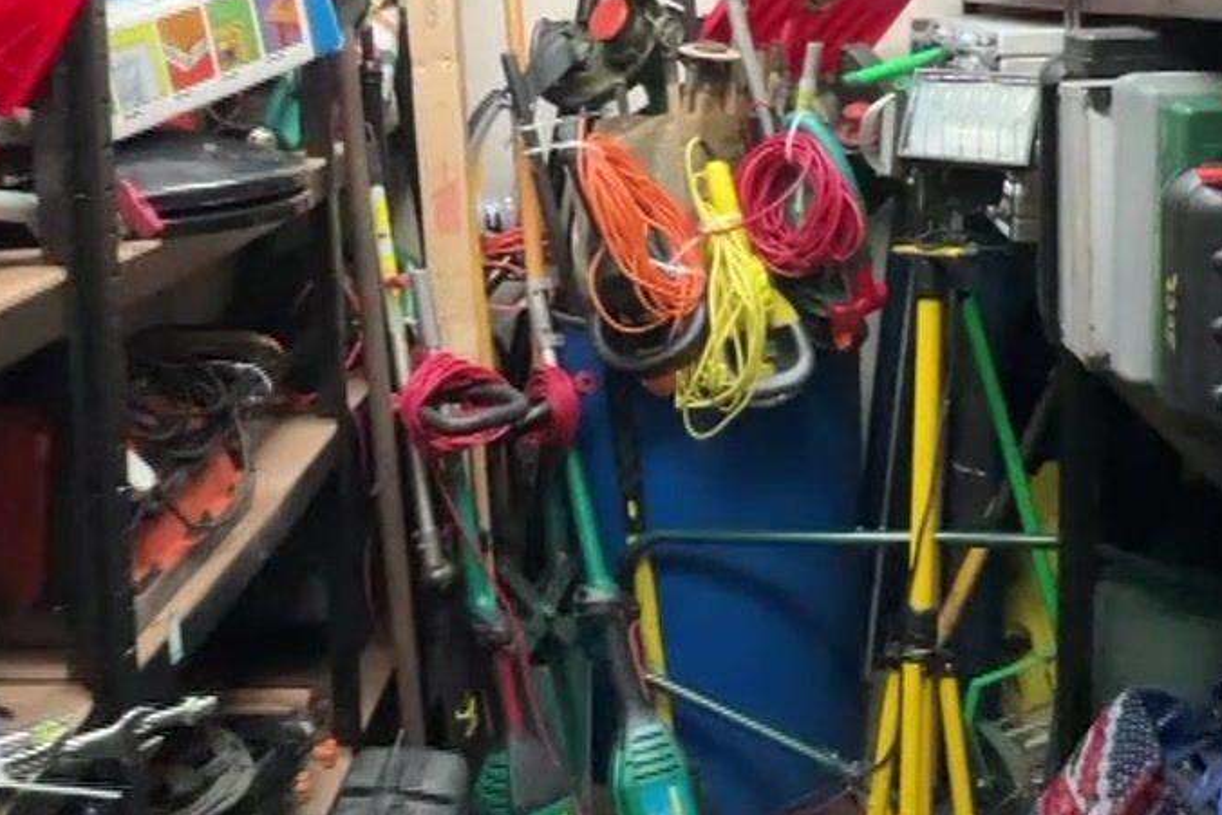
Please, the length of the blue plastic barrel at (747, 588)? Approximately 0.95 m
Say the depth of the yellow tripod stand at (924, 727). Approximately 2.99 m
